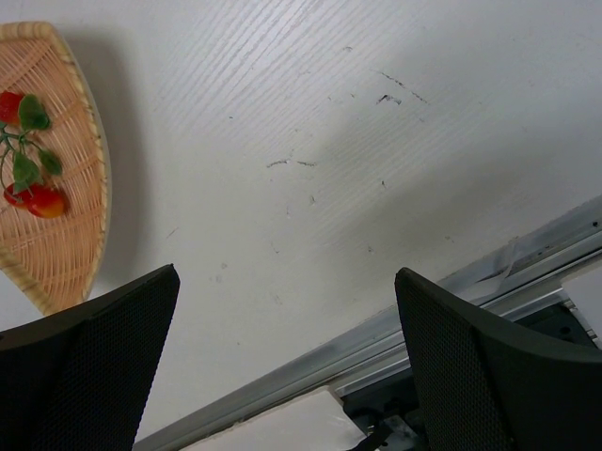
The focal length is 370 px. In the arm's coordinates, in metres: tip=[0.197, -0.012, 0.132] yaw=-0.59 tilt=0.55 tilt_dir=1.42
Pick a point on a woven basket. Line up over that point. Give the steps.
Woven basket: at (51, 257)
Where the gripper would land: (336, 191)
Offset right in the picture ~ -0.240 m
Offset up in the picture ~ -0.071 m
Picture right, in the arm's axes = (cos(yaw), sin(yaw)) = (cos(-0.59), sin(-0.59)) = (0.831, -0.556)
Picture up, in the arm's axes = (-sin(yaw), cos(yaw)) = (0.556, 0.831)
Move = offset right * picture right + offset up * picture up = -0.240 * (0.831, -0.556) + (-0.071) * (0.556, 0.831) = (-0.239, 0.074) m
New position = tip + move = (0.197, -0.012) + (-0.239, 0.074) = (-0.042, 0.062) m
Distance to move = sqrt((-0.239)**2 + 0.074**2) = 0.250 m
Lined up already (within 0.02 m)? 0.250 >= 0.02, so no
